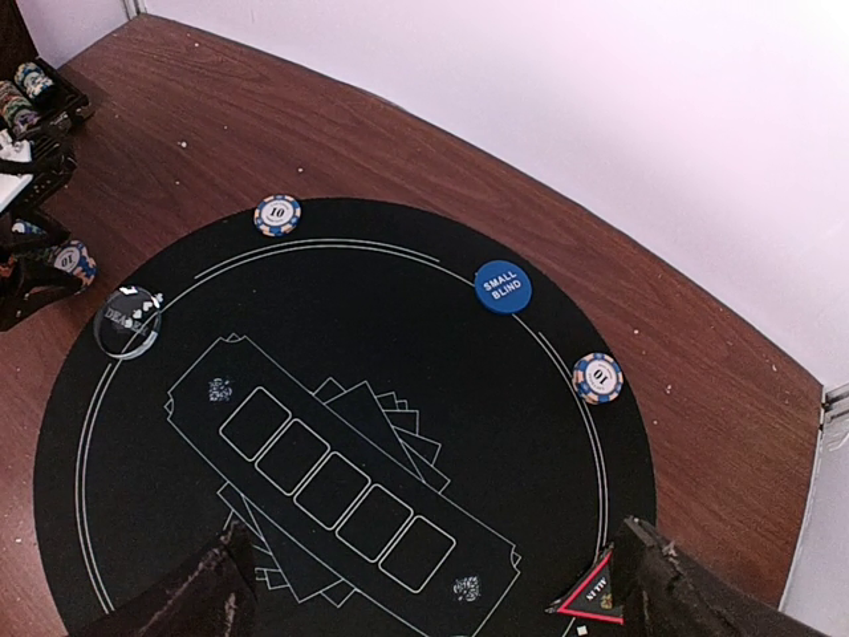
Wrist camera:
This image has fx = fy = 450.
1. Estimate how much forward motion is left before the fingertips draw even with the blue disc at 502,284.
282 mm
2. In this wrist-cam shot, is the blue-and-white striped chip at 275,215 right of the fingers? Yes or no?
no
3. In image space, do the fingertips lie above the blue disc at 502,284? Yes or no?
no
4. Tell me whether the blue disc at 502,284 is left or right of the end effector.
right
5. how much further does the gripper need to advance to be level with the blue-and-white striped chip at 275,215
300 mm
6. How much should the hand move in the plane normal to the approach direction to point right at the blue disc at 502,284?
55 mm right; 37 mm down
